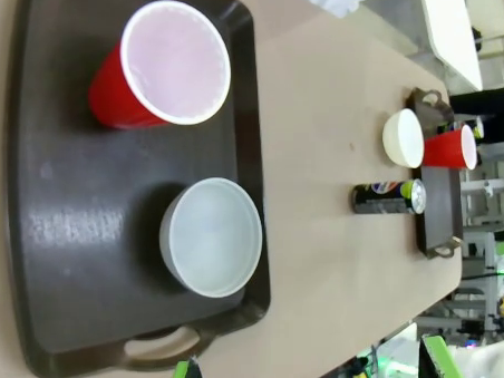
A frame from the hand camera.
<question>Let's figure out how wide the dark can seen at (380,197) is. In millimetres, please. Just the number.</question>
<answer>50</answer>
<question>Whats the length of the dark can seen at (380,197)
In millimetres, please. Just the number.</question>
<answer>123</answer>
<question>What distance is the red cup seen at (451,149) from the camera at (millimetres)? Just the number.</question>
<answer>881</answer>
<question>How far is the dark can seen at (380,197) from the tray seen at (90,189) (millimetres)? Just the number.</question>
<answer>433</answer>
